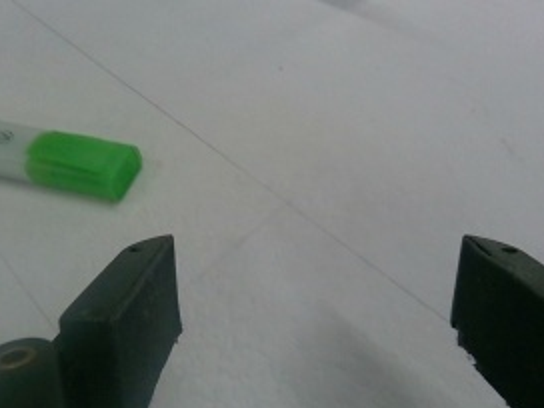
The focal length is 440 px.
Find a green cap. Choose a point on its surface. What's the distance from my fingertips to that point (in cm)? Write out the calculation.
Where the fingertips would meet: at (311, 273), depth ≈ 11.2 cm
Green cap: at (79, 165), depth ≈ 16.7 cm
Forward = object depth - fingertip depth = 16.7 - 11.2 = 5.5 cm
Right of the fingertips ≈ -8.5 cm
Down from the fingertips ≈ -3.8 cm
Straight-line distance = sqrt(forward^2 + right^2 + down^2) = sqrt(5.5^2 + (-8.5)^2 + (-3.8)^2) = 10.8 cm
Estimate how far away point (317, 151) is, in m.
0.19
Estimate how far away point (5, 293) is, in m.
0.15
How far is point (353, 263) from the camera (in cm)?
15.5
